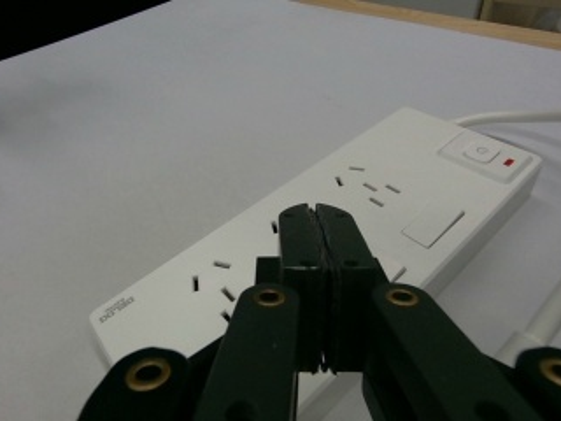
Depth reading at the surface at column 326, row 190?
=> 18.9 centimeters
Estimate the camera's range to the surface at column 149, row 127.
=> 29.9 centimeters
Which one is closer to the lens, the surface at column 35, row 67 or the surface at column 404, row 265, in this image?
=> the surface at column 404, row 265
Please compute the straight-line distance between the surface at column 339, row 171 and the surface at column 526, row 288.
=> 10.1 centimeters
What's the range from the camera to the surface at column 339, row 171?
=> 19.9 centimeters
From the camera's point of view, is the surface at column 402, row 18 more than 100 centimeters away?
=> no
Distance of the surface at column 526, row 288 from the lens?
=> 16.8 centimeters
